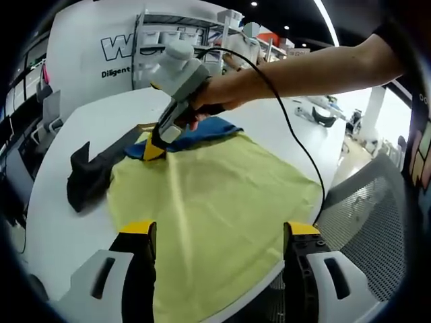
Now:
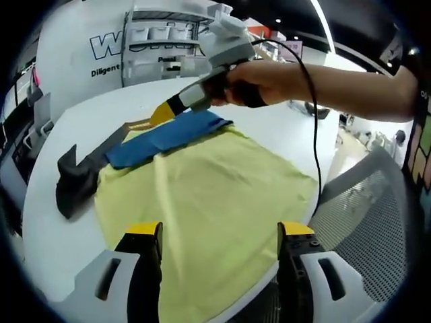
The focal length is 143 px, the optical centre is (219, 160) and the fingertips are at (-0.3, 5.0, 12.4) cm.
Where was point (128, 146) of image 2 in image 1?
[141, 146]
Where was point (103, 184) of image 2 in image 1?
[116, 180]
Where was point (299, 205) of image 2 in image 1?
[303, 209]
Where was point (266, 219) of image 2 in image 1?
[272, 220]
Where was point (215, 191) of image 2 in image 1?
[224, 192]
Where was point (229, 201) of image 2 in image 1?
[237, 202]
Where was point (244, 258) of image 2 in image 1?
[249, 257]
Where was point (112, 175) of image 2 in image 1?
[124, 173]
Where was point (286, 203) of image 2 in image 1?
[291, 207]
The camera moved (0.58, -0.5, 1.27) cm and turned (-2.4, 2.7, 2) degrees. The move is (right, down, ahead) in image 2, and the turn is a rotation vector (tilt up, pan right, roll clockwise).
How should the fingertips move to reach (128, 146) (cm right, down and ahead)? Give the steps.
Match in image 1: (141, 146)
Lens distortion: too large to triangulate
Depth ≈ 25.6 cm
Right of the camera ≈ -19.1 cm
Down from the camera ≈ -3.0 cm
From the fingertips = (right, down, depth) - fingertips = (-19.1, -3.0, 25.6) - (-0.3, 5.0, 12.4) = (-18.8, -8.0, 13.2) cm
Between the fingers? no
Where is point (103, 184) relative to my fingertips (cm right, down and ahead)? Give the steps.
Match in image 1: (116, 180)
Lens distortion: too large to triangulate
Depth ≈ 16.9 cm
Right of the camera ≈ -18.4 cm
Down from the camera ≈ 3.7 cm
From the fingertips = (right, down, depth) - fingertips = (-18.4, 3.7, 16.9) - (-0.3, 5.0, 12.4) = (-18.1, -1.3, 4.5) cm
Between the fingers? no
